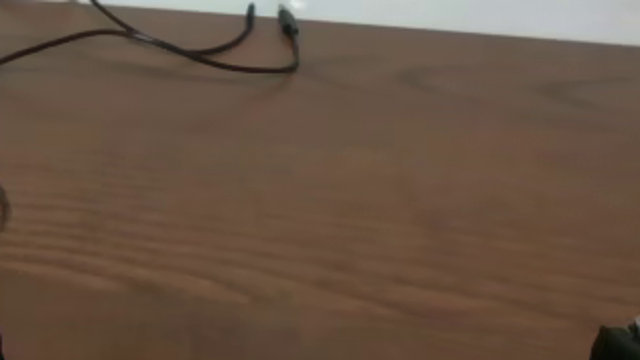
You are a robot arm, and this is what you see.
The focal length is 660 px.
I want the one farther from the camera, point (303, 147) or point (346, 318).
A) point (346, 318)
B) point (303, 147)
B
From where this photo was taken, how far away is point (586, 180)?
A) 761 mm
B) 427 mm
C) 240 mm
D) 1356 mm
B
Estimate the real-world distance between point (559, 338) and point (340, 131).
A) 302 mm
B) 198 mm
B
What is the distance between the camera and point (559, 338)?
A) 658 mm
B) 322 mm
B
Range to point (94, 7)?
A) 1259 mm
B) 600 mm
B
